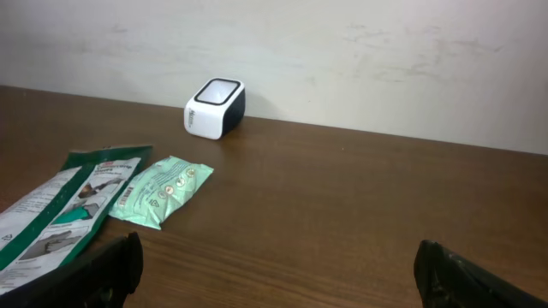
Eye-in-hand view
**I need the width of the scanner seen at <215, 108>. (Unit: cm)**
11.8 cm

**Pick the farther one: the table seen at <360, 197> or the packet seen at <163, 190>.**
the table

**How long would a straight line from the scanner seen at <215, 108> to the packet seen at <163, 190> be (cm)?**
23.2 cm

